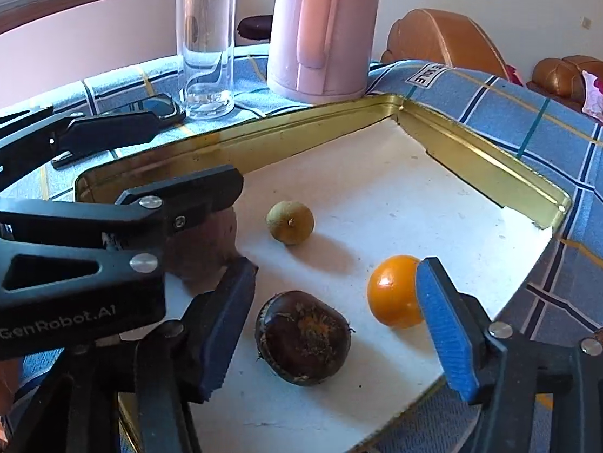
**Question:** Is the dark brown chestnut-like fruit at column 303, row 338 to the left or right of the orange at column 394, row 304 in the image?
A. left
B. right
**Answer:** A

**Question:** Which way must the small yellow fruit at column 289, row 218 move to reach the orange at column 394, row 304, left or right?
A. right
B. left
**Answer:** A

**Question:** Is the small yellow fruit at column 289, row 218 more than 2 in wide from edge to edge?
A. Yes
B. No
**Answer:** B

